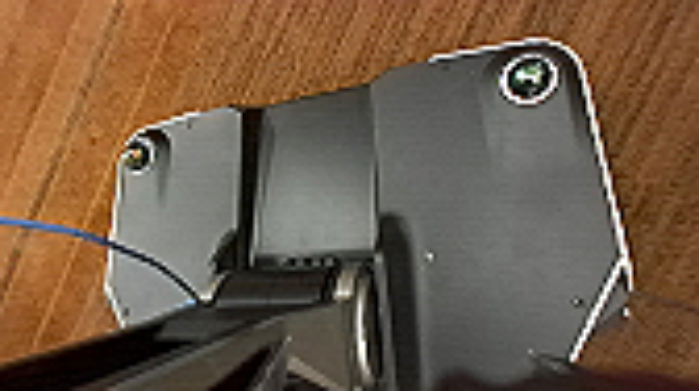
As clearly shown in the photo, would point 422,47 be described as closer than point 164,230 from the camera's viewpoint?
No

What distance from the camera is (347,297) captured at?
0.340 m

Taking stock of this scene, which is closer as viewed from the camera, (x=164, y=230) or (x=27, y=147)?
(x=164, y=230)

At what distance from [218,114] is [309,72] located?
0.937ft

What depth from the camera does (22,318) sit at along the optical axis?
0.990m

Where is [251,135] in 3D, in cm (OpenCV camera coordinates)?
(-14.0, -8.7, 54.3)

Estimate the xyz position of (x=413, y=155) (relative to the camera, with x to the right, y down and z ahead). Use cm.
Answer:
(7.5, -4.5, 43.1)

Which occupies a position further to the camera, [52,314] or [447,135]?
[52,314]

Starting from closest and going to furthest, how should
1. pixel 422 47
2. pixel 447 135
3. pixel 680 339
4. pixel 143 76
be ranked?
pixel 447 135 < pixel 680 339 < pixel 422 47 < pixel 143 76

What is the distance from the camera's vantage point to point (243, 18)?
842 millimetres

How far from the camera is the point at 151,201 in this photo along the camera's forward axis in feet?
1.826

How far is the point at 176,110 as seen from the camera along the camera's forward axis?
0.892m

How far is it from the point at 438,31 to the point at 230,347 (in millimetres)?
660

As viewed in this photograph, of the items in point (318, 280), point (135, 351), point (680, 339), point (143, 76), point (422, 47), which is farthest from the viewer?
point (143, 76)

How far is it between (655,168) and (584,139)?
29.6 cm

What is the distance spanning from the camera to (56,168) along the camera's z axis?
997 millimetres

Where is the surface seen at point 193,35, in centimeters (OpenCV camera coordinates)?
(-36.7, -38.0, 89.0)

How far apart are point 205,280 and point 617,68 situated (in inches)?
27.30

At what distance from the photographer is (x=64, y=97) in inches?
39.26

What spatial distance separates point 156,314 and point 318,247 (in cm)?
25.8

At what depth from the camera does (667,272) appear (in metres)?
0.551

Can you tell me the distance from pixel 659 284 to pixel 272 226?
572 mm

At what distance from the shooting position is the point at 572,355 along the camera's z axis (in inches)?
13.57
